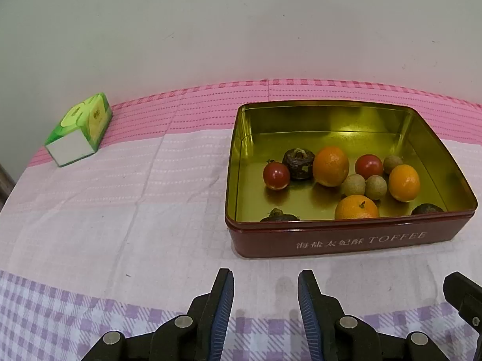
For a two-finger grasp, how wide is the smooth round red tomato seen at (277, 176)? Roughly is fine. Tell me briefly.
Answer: Approximately 27 mm.
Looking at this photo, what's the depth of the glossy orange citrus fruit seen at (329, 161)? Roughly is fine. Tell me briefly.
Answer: Approximately 221 mm.
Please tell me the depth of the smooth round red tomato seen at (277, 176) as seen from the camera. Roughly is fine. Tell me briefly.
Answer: Close to 233 mm.
